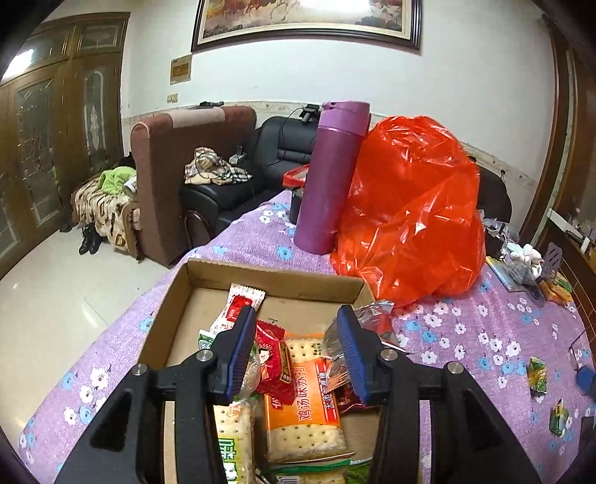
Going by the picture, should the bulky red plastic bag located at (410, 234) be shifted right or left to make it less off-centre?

left

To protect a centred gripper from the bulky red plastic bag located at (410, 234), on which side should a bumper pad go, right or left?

right

